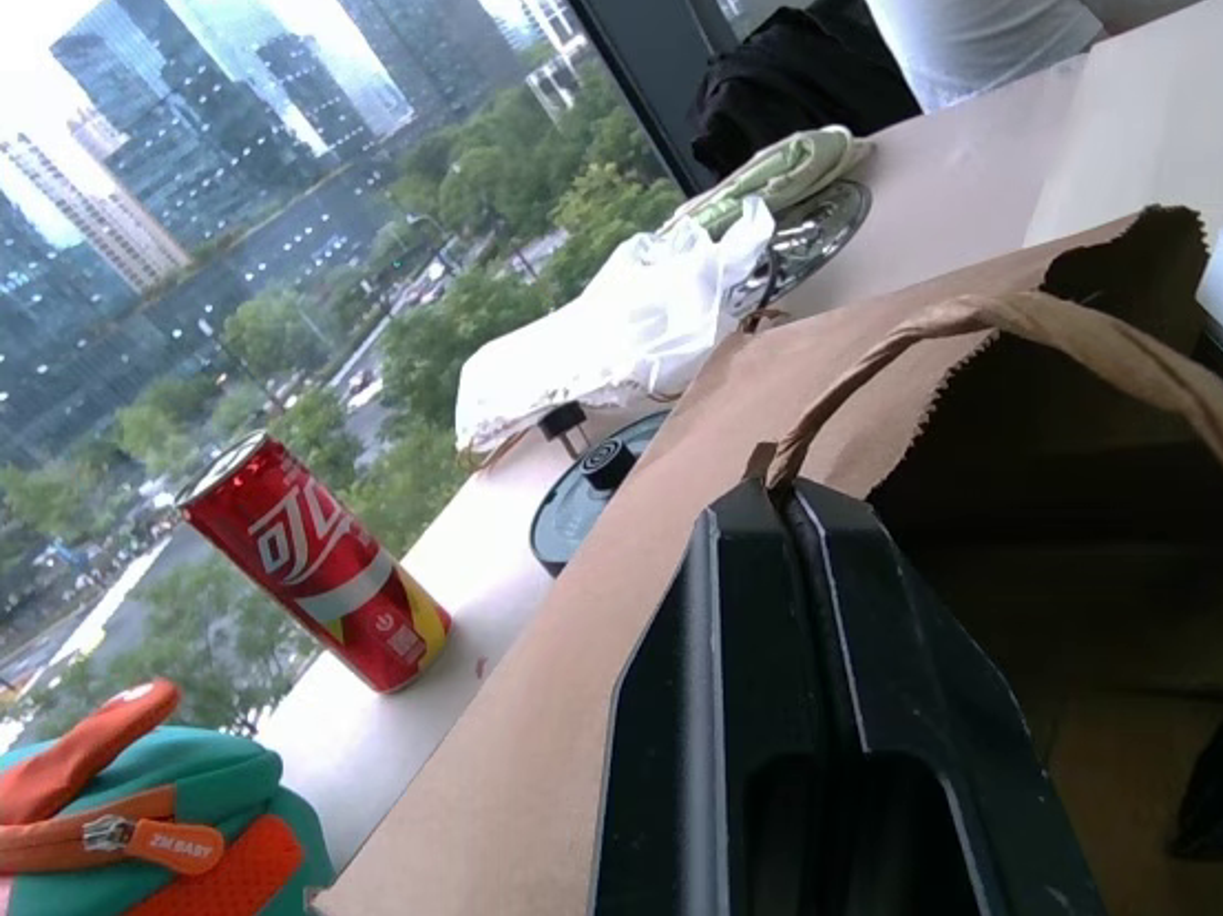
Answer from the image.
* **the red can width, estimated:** 2.1 inches
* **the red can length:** 5.8 inches
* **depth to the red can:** 16.7 inches
